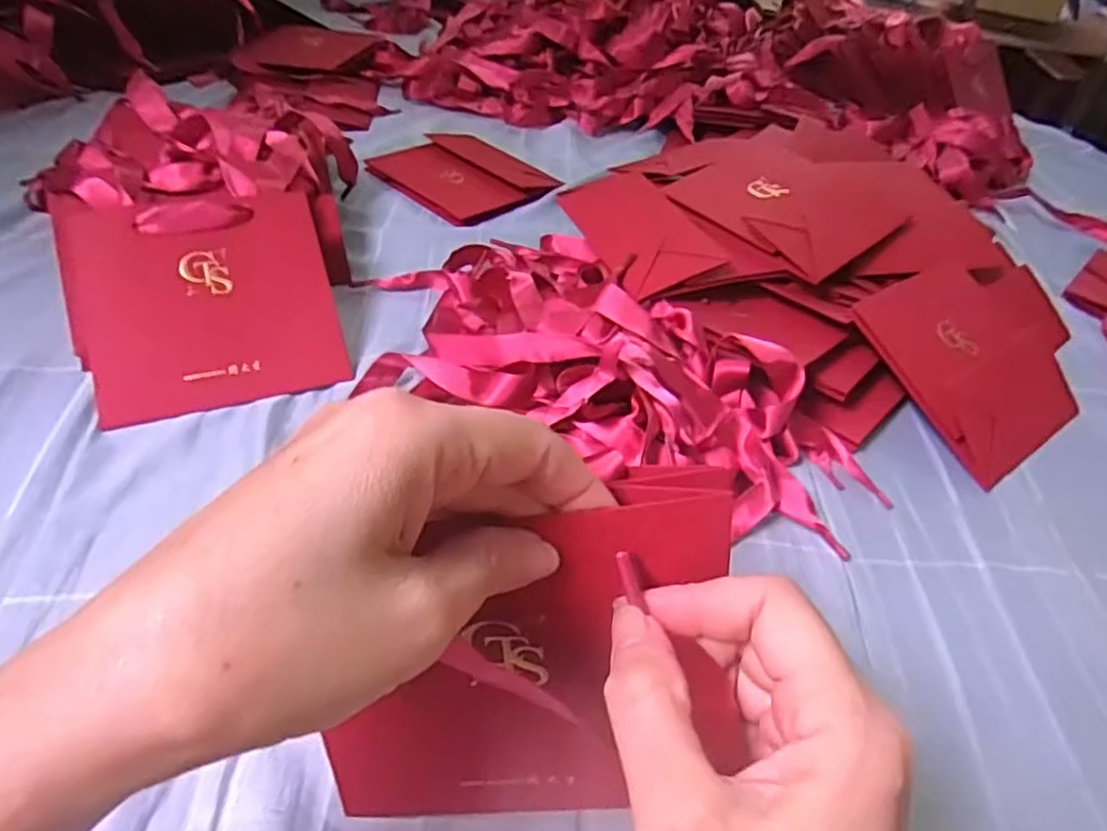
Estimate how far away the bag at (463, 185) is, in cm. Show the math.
Endpoints: (365, 161), (560, 185)
Physical span ≈ 18.1 cm
Span in the image = √((560 - 365)² + (185 - 161)²) = 196 px
Focal length ≈ 680 px
Distance = focal length · physical span / span in the image = 680 · 18.1 / 196 = 62.8 cm
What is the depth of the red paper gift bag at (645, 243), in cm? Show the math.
Endpoints: (559, 198), (729, 259)
Physical span ≈ 12.9 cm
Span in the image = √((729 - 559)² + (259 - 198)²) = 181 px
Distance = focal length · physical span / span in the image = 680 · 12.9 / 181 = 48.5 cm
